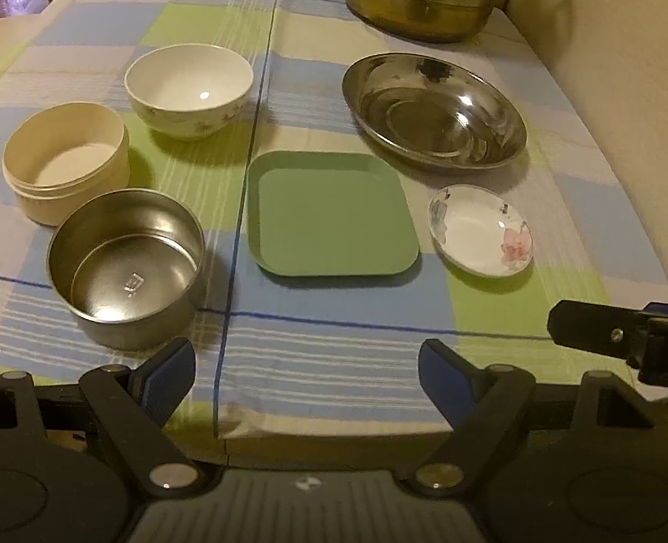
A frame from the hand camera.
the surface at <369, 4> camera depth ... 0.596 meters
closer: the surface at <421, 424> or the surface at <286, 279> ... the surface at <421, 424>
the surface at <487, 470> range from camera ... 0.065 meters
